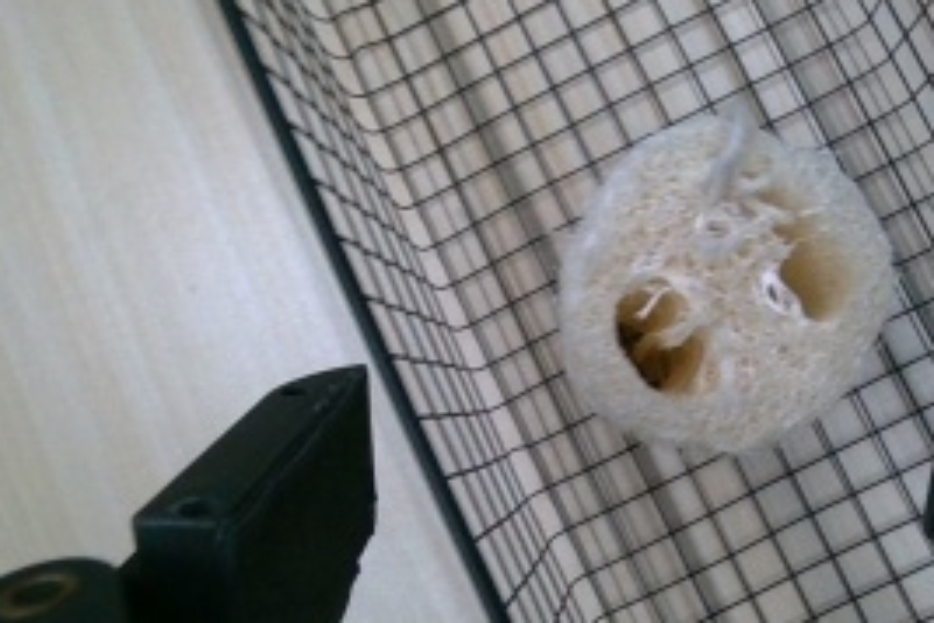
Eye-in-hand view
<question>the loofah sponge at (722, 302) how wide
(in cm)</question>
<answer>5.9</answer>
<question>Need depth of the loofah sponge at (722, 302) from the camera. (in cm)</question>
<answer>14.1</answer>
